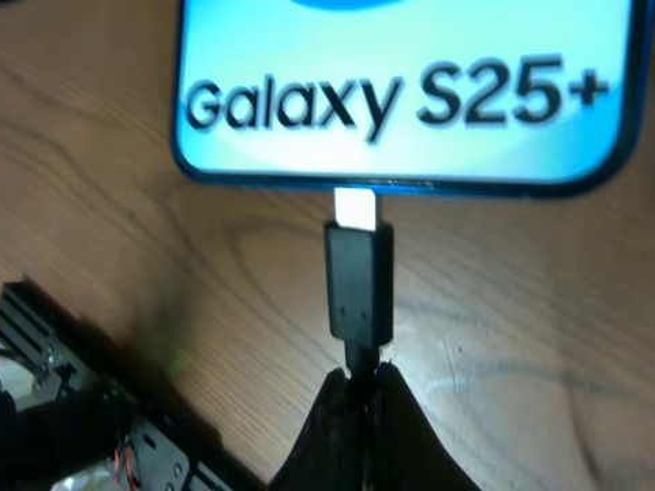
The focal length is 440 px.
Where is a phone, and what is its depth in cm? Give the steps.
Pixel: (396, 96)
Edges: (173, 98), (643, 98)
Apparent size = 643 - 173 = 470 px
Real size ≈ 7.4 cm
Distance = focal length × real size / apparent size = 440 × 7.4 / 470 = 6.9 cm
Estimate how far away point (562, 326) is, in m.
0.260
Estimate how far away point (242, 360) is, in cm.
35.5
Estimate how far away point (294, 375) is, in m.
0.335
